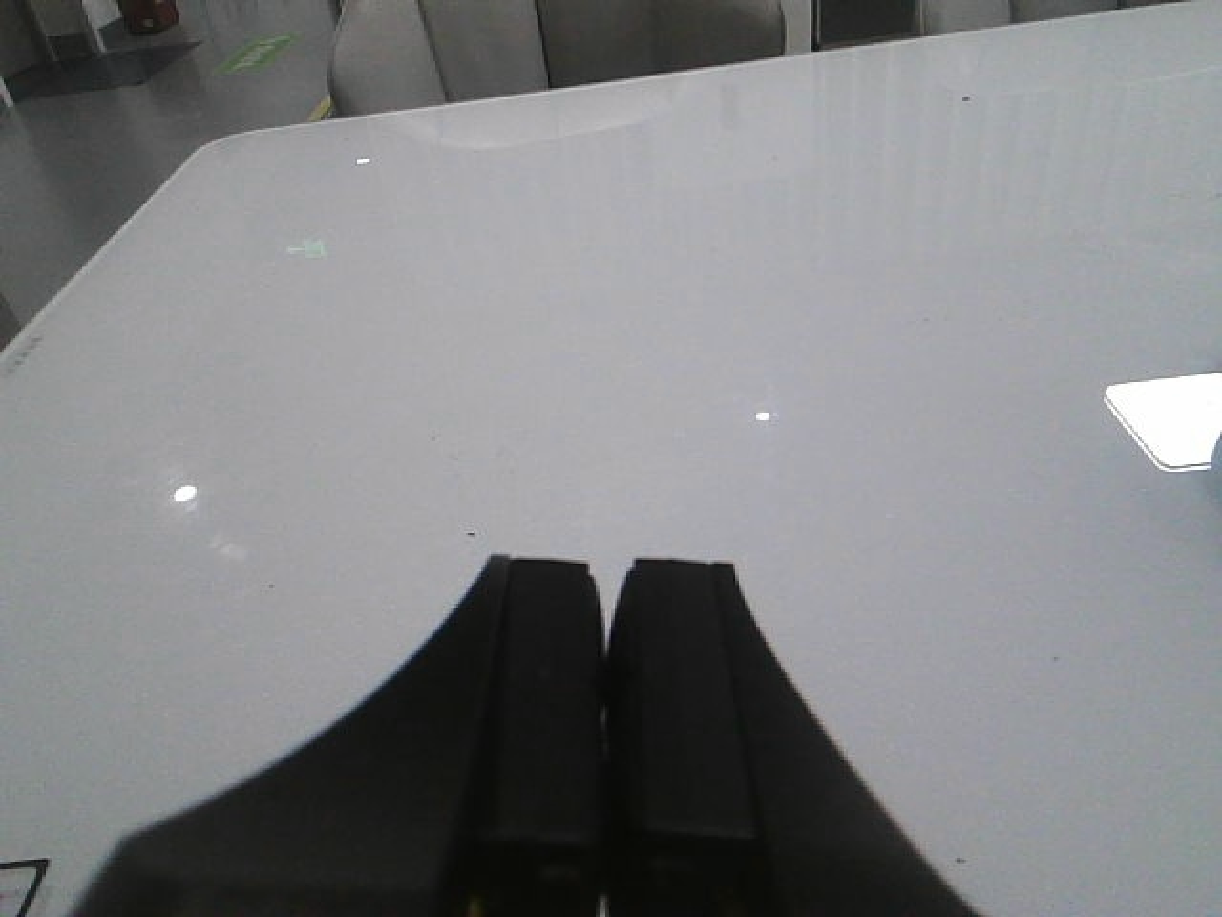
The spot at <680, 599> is 15.2 cm above the work surface.
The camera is 22.9 cm above the work surface.
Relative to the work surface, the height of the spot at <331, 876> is 17.4 cm.
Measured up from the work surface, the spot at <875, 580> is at 0.0 cm.
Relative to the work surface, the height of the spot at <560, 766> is 16.2 cm.
